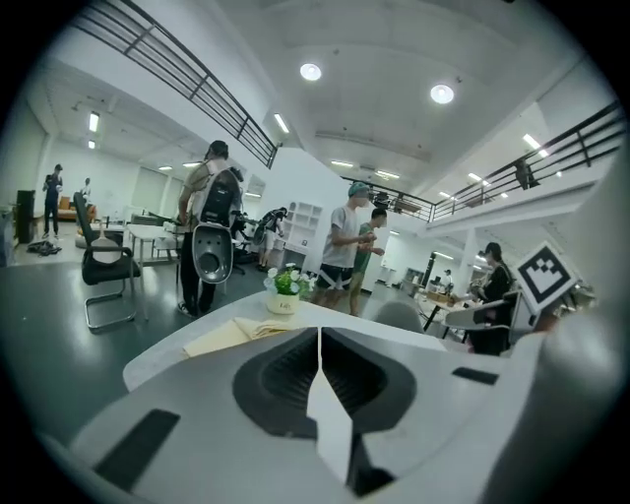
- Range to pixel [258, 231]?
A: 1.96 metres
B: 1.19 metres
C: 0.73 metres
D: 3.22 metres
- D
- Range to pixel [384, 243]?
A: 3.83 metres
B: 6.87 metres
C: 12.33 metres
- A
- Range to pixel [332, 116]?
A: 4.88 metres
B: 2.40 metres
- A
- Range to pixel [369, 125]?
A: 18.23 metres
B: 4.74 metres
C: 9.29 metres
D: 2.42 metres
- B
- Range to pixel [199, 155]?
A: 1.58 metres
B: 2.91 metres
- B
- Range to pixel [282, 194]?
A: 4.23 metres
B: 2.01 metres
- A
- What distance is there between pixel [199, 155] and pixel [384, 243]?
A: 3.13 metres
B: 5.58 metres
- B
